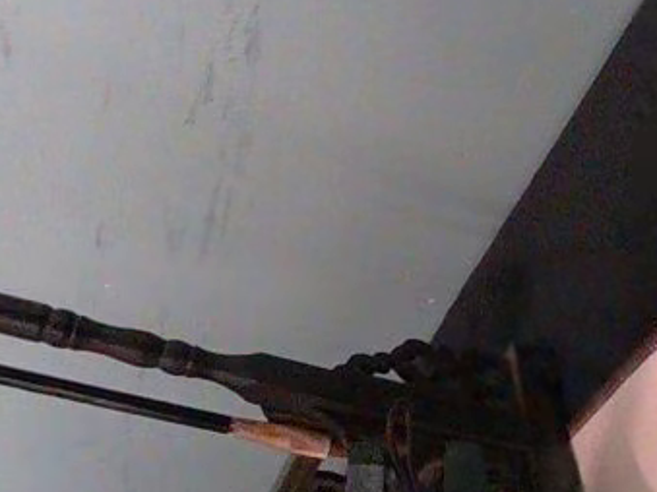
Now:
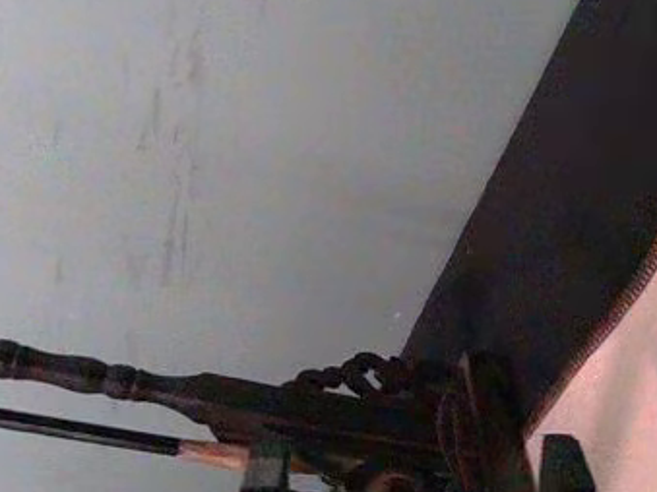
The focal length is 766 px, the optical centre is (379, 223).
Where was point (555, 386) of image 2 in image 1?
[607, 383]
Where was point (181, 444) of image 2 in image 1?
[232, 422]
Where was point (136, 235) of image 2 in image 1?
[178, 207]
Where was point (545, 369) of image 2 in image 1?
[594, 365]
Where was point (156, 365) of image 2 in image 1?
[186, 337]
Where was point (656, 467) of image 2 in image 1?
out of view
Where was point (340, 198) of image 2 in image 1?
[385, 181]
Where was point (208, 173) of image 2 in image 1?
[255, 149]
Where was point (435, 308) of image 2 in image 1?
[471, 297]
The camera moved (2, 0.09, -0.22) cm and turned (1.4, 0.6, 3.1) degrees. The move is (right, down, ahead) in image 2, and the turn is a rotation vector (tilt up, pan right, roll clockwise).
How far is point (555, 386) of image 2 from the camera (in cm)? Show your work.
Match in image 1: (607, 383)
Lens distortion: small
Without the rotation = (607, 383) rotated by (-1.4, -0.6, -3.1) degrees = (608, 390)
Disparity in x = 608 - 555 = 53 px
Pixels from centre = 608 - 379 = 229 px
Depth = (focal length * move right - pixels from centre * move ahead) / disparity = (766 * 2 - 229 * (-0.22)) / 53 = (1532 - (-50.38)) / 53 = 1582.38 / 53 = 29.9 cm
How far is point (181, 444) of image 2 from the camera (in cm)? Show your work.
Match in image 1: (232, 422)
Lens distortion: small
Without the rotation = (232, 422) rotated by (-1.4, -0.6, -3.1) degrees = (234, 450)
Disparity in x = 234 - 181 = 53 px
Pixels from centre = 234 - 379 = -145 px
Depth = (focal length * move right - pixels from centre * move ahead) / disparity = (766 * 2 - (-145) * (-0.22)) / 53 = (1532 - 31.9) / 53 = 1500.1 / 53 = 28.3 cm
